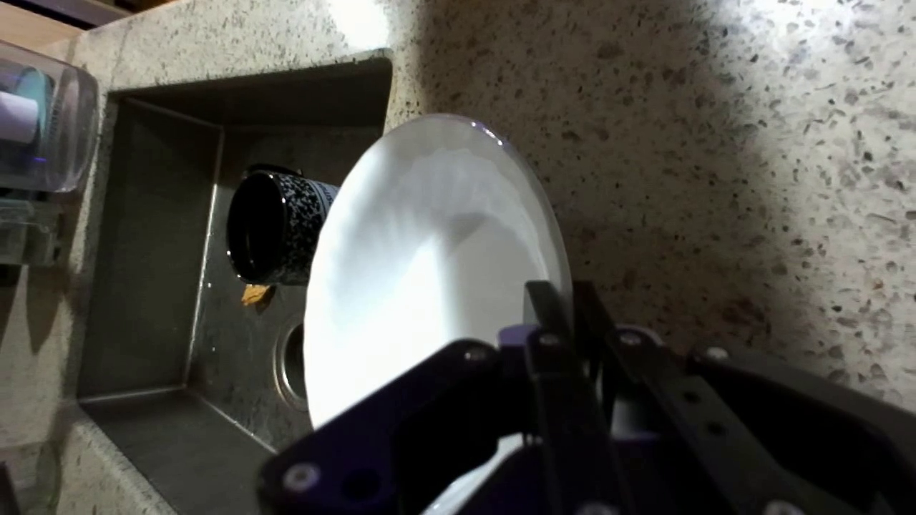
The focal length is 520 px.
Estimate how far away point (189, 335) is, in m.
0.756
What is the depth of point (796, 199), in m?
0.179
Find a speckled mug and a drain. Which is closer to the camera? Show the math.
Speckled mug: pixel (281, 201), depth ~ 37.0 cm
Drain: pixel (288, 349), depth ~ 62.4 cm
Depths: 37.0 < 62.4
Closer: speckled mug
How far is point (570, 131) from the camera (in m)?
0.234
